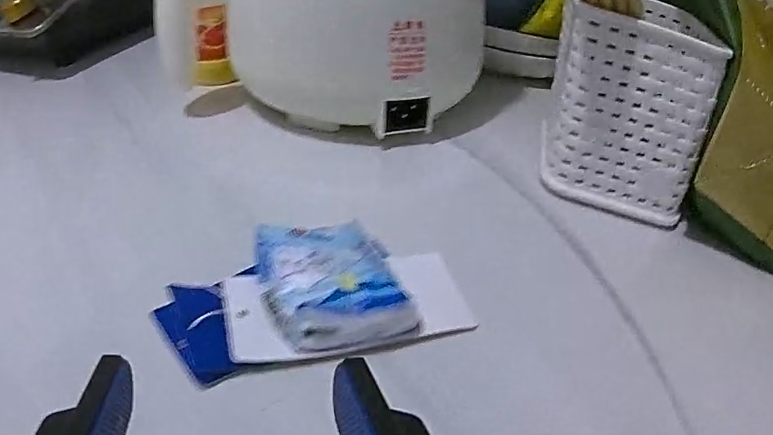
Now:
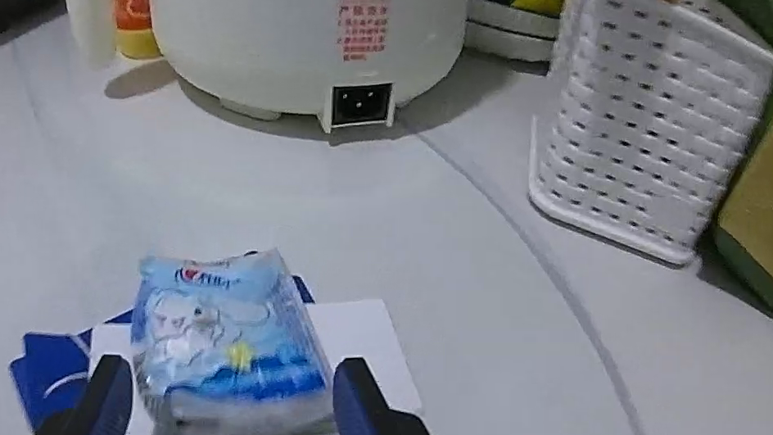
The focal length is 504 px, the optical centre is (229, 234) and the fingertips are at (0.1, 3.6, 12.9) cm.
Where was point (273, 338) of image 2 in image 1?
[368, 270]
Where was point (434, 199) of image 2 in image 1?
[467, 188]
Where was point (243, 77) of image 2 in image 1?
[310, 96]
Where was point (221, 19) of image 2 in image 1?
[294, 49]
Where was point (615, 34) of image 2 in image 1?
[597, 47]
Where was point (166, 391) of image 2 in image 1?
[295, 310]
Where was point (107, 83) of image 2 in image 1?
[186, 106]
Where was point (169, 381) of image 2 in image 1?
[297, 302]
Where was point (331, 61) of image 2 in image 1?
[382, 80]
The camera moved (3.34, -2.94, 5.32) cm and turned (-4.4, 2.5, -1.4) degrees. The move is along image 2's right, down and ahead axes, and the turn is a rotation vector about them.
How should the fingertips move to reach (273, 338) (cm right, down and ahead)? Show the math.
Match in image 1: (368, 270)
Lens distortion: small
With the camera's turn undone = (368, 270) rotated by (4.4, -2.5, 1.4) degrees = (344, 234)
Disparity in y = 234 - 338 = -104 px
Pixels from centre = 234 - 234 = 0 px
Depth = (focal length * move down - pixels from centre * move ahead) / disparity = (504 * (-2.94) - 0 * 5.32) / (-104) = (-1481.76 - 0) / (-104) = -1481.76 / (-104) = 14.2 cm
Right of the camera = (x - centre x) * depth / focal length = (273 - 229) * 14.2 / 504 = 1.2 cm
Down from the camera = (y - centre y) * depth / focal length = (338 - 234) * 14.2 / 504 = 2.9 cm
From the fingertips = (right, down, depth) - fingertips = (1.2, 2.9, 14.2) - (0.1, 3.6, 12.9) = (1.1, -0.7, 1.3) cm
Between the fingers? maybe
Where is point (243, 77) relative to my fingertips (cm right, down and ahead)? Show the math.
Match in image 1: (310, 96)
Lens distortion: too large to triangulate
Depth by eye ≈ 23.6 cm
Right of the camera ≈ 0.7 cm
Down from the camera ≈ -7.6 cm
From the fingertips = (right, down, depth) - fingertips = (0.7, -7.6, 23.6) - (0.1, 3.6, 12.9) = (0.6, -11.2, 10.7) cm
Between the fingers? no
